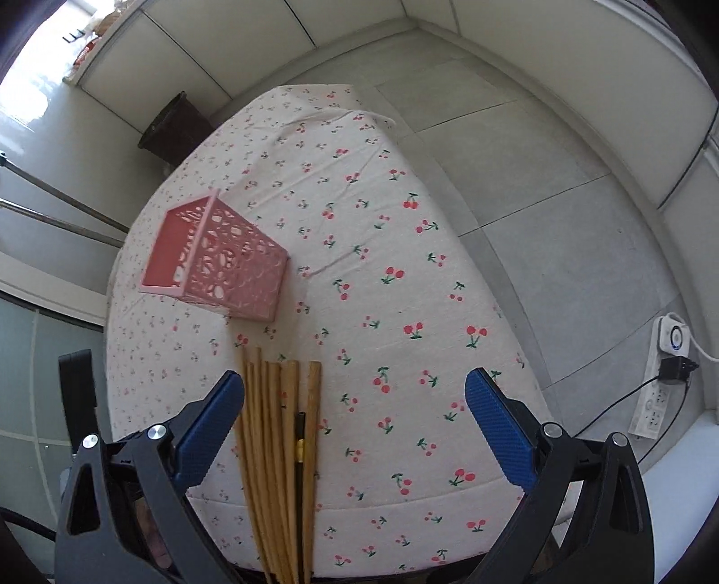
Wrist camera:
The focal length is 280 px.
Input: Which lies at the greater depth: the spot at column 399, row 323 or the dark bin near column 173, row 130?
Output: The dark bin near column 173, row 130 is the farther one.
Input: Estimate the real-world distance between the spot at column 427, row 297 and the dark bin near column 173, row 130. Use inches.
Output: Straight line: 38.3 in.
Input: How far is the spot at column 401, row 124 from me, looking through this camera? Use inches.
Output: 23.0 in or so.
Input: Which is the closer of the two, the spot at column 427, row 297 or the spot at column 311, row 118?
Output: The spot at column 427, row 297, it seems.
Input: Estimate depth: the spot at column 533, row 396. Use inches.
Output: Looks like 5.8 in.
